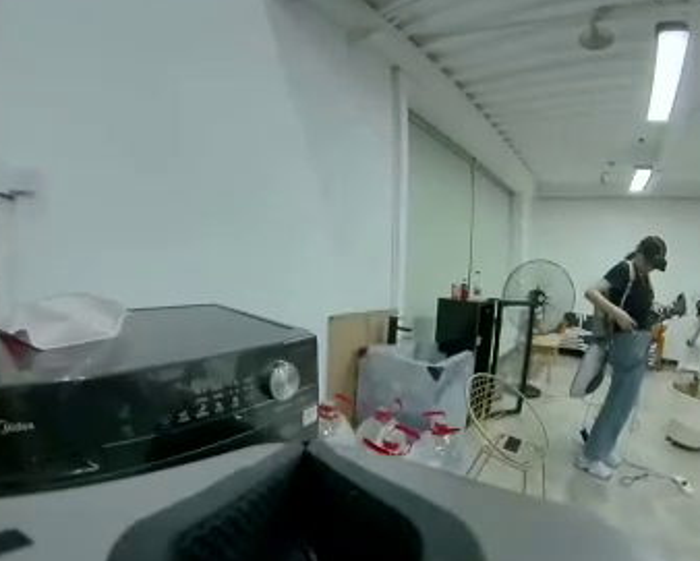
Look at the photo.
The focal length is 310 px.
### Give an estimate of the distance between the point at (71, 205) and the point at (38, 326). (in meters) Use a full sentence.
The vector from the point at (71, 205) to the point at (38, 326) has a length of 0.677 meters.

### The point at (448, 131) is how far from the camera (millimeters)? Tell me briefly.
The point at (448, 131) is at a depth of 3063 millimeters.

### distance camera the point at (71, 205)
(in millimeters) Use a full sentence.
Relative to the camera, the point at (71, 205) sits at a depth of 770 millimeters.

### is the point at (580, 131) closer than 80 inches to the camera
No

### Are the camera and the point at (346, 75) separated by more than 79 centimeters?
Yes

